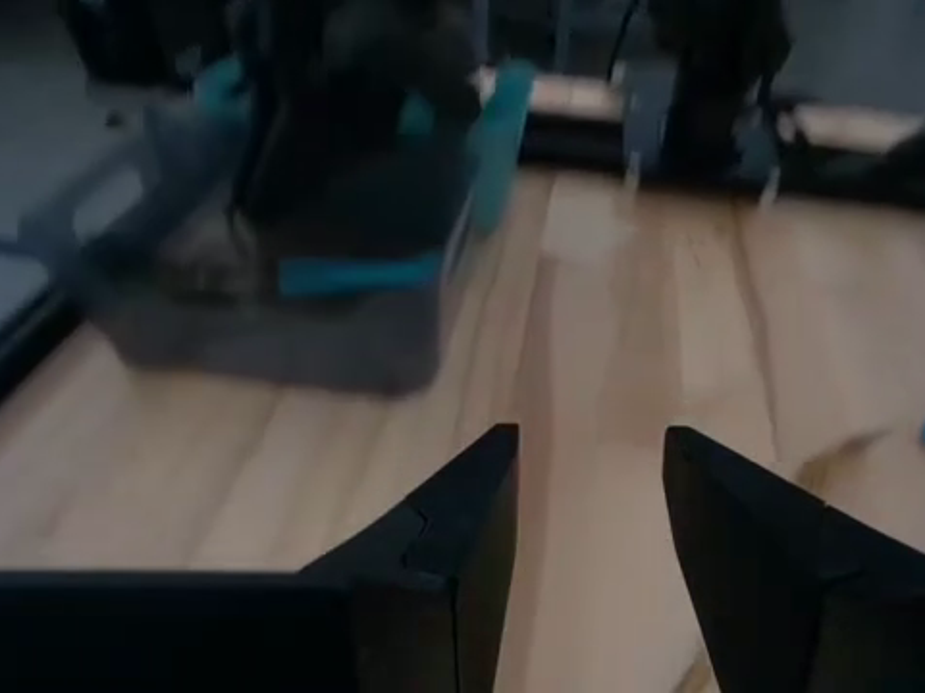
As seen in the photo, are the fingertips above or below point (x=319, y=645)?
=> above
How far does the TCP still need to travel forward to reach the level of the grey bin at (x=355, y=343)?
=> 16.9 centimetres
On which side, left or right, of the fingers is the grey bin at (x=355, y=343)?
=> left
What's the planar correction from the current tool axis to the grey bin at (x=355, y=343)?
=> left by 9.6 centimetres; down by 3.7 centimetres
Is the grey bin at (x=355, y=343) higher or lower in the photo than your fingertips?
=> higher
